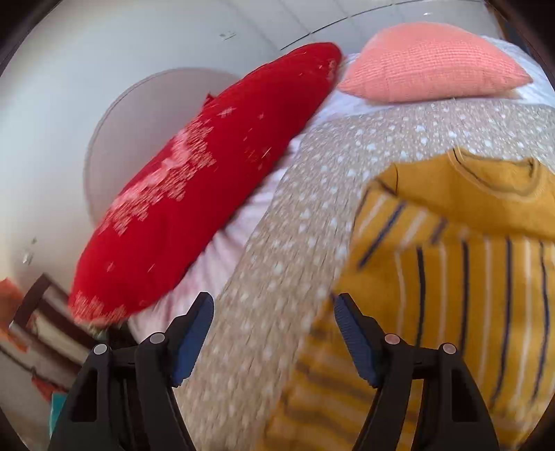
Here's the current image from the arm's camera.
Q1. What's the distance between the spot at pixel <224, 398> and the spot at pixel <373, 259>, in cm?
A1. roughly 25.3 cm

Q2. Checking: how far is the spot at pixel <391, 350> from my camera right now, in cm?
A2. roughly 6.2 cm

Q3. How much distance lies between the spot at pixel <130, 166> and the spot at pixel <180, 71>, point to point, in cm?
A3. roughly 76.7 cm

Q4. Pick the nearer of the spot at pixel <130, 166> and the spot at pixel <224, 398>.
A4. the spot at pixel <224, 398>

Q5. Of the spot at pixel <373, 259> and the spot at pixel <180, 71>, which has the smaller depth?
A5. the spot at pixel <373, 259>

